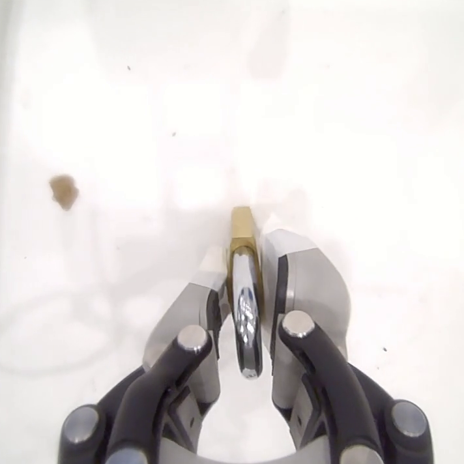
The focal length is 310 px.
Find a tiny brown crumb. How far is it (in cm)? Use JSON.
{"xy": [62, 184], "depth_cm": 12.4}
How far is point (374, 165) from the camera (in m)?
0.130
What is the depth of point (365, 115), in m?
0.121
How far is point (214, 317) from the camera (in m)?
0.102
